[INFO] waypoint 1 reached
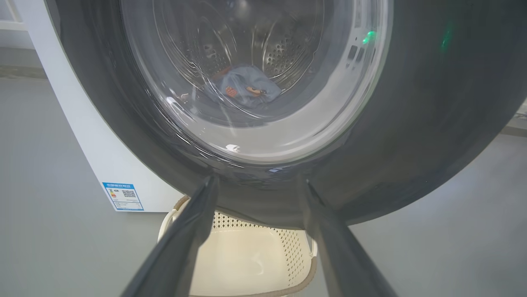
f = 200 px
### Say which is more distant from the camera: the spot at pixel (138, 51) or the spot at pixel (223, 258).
The spot at pixel (223, 258).

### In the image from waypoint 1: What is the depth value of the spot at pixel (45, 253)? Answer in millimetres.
386 mm.

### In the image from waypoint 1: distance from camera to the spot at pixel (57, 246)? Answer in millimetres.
402 mm.

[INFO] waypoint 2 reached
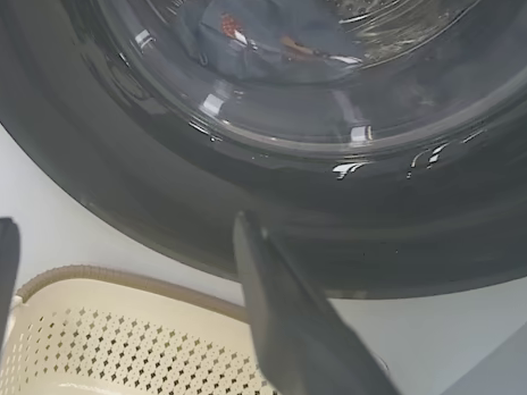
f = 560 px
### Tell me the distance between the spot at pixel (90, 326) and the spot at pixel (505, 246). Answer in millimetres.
343 mm.

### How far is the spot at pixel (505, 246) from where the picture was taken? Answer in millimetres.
396 mm.

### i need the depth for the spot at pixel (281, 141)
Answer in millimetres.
408 mm.

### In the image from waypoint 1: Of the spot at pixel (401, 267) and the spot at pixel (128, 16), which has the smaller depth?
The spot at pixel (128, 16).

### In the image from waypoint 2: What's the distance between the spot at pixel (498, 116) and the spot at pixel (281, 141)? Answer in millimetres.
134 mm.

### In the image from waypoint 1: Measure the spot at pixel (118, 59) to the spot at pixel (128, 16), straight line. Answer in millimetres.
62 mm.

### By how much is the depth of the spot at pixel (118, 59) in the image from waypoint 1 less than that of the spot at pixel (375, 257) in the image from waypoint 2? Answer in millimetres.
124 mm.

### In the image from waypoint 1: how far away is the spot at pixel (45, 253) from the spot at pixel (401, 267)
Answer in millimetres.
831 mm.

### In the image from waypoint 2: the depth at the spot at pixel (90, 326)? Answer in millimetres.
513 mm.

